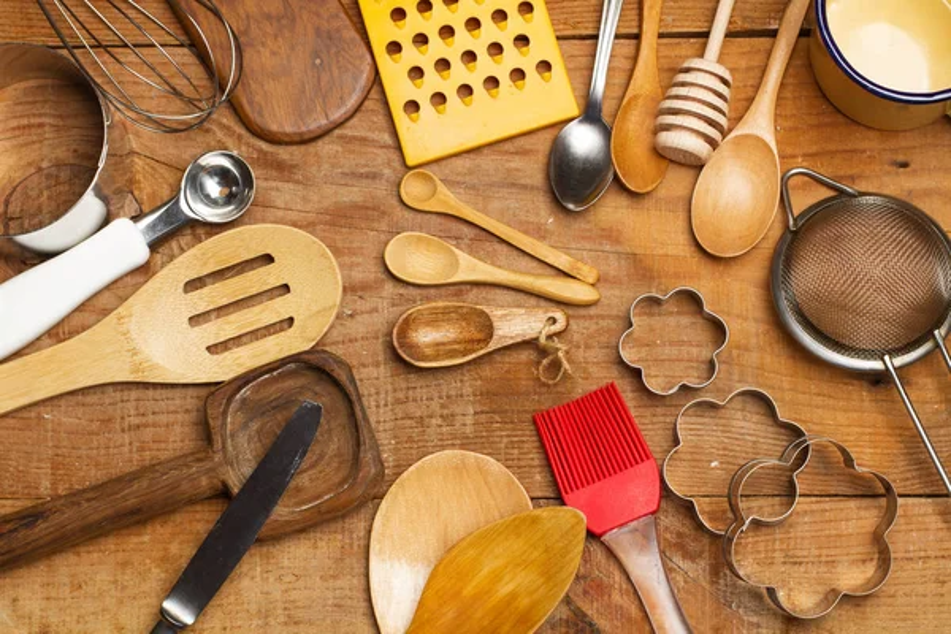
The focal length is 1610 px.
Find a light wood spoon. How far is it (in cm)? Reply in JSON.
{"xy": [469, 270], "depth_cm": 73.8}
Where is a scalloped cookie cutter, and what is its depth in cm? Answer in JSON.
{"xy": [772, 522], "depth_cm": 72.5}
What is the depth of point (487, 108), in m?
0.750
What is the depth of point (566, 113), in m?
0.748
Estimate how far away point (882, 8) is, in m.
0.744
